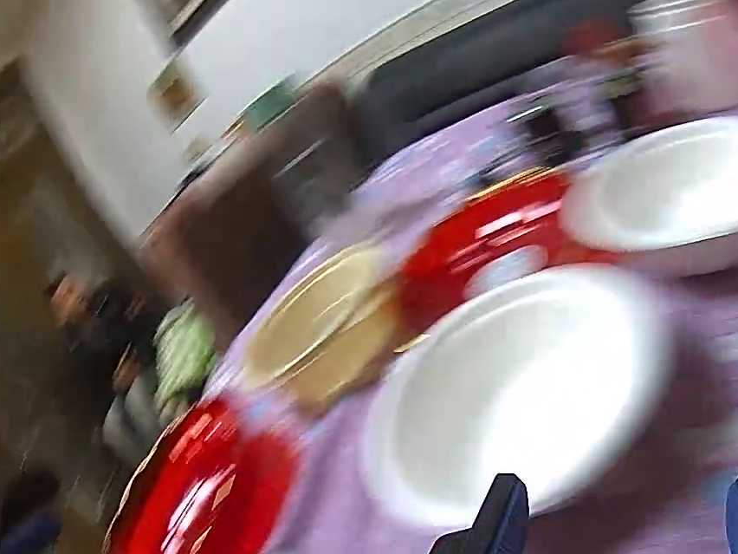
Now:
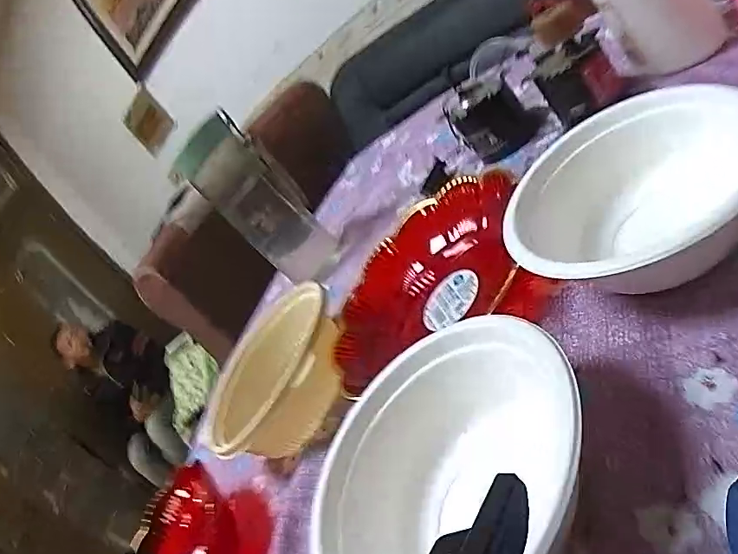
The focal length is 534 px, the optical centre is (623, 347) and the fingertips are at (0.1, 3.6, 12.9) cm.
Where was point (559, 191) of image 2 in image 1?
[619, 189]
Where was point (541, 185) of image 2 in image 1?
[601, 183]
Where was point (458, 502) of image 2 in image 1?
[514, 429]
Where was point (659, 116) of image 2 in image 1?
[709, 140]
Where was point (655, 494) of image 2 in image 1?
[690, 421]
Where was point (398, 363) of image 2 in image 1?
[460, 312]
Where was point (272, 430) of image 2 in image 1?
[314, 368]
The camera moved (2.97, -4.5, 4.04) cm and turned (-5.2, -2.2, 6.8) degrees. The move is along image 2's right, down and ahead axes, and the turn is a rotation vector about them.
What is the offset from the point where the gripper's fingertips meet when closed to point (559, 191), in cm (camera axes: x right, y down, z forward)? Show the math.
In image 1: (619, 189)
Lens distortion: small
Without the rotation = (619, 189) rotated by (5.2, 2.2, -6.8) degrees = (617, 135)
Disparity in x = 617 - 559 = 58 px
Pixels from centre = 617 - 623 = -6 px
Depth = (focal length * move right - pixels from centre * move ahead) / disparity = (534 * 2.97 - (-6) * 4.04) / 58 = (1585.98 - (-24.24)) / 58 = 1610.22 / 58 = 27.8 cm
Right of the camera ≈ -3.4 cm
Down from the camera ≈ -8.4 cm
From the fingertips = (right, down, depth) - fingertips = (-3.4, -8.4, 27.8) - (0.1, 3.6, 12.9) = (-3.5, -12.0, 14.9) cm
Between the fingers? no
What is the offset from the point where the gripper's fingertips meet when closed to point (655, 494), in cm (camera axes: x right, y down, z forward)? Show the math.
In image 1: (690, 421)
Lens distortion: small
Without the rotation = (690, 421) rotated by (5.2, 2.2, -6.8) degrees = (716, 363)
Disparity in y = 363 - 494 = -131 px
Pixels from centre = 363 - 347 = 16 px
Depth = (focal length * move down - pixels from centre * move ahead) / disparity = (534 * (-4.5) - 16 * 4.04) / (-131) = (-2403 - 64.64) / (-131) = -2467.64 / (-131) = 18.8 cm
Right of the camera = (x - centre x) * depth / focal length = (655 - 623) * 18.8 / 534 = 1.1 cm
Down from the camera = (y - centre y) * depth / focal length = (494 - 347) * 18.8 / 534 = 5.2 cm
From the fingertips = (right, down, depth) - fingertips = (1.1, 5.2, 18.8) - (0.1, 3.6, 12.9) = (1.0, 1.6, 5.9) cm
Between the fingers? no
